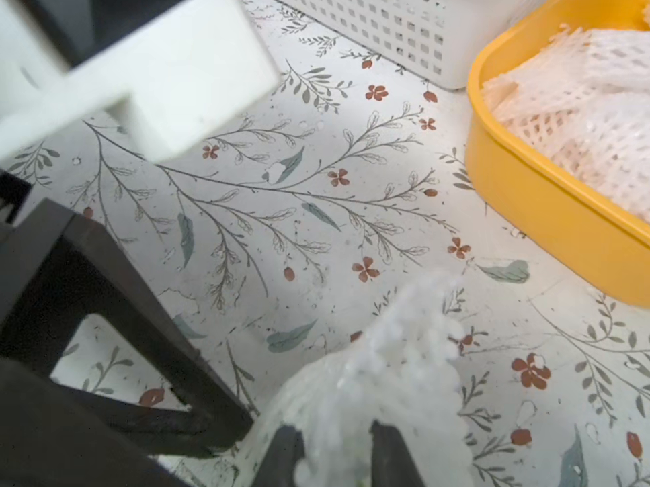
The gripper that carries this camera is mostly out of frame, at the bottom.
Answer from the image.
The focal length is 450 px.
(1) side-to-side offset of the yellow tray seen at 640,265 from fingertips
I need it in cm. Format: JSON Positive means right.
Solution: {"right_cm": 13.4}
